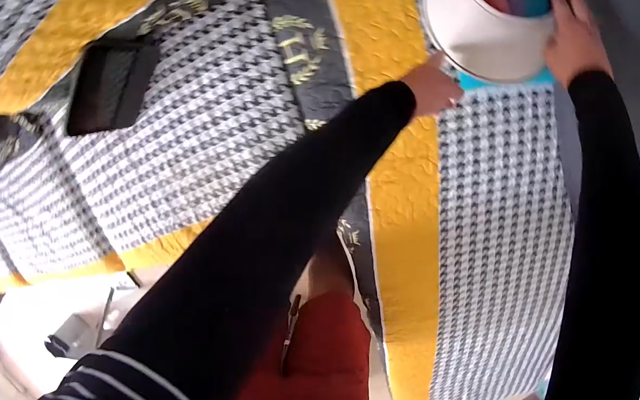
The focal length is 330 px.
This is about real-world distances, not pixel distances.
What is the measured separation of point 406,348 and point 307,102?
64.1 centimetres

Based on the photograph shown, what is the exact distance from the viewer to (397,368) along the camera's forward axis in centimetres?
82.7

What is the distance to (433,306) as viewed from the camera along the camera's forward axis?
70.9 cm

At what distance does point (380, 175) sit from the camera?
23.83 inches

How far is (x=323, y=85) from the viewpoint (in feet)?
1.790

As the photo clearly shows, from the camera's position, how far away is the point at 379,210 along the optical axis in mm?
632

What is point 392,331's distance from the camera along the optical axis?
0.762m

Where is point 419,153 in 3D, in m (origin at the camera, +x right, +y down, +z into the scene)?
(0.180, -0.086, 0.577)

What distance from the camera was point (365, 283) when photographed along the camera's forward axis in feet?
2.332

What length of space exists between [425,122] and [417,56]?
0.388ft

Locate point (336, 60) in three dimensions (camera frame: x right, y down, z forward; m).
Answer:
(0.029, -0.234, 0.520)

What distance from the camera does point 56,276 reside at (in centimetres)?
75.0

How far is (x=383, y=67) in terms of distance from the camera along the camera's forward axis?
1.705 feet

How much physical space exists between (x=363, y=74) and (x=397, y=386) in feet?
2.834

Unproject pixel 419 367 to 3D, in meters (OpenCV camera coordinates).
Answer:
(0.284, 0.456, 0.804)

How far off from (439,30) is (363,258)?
46.5cm
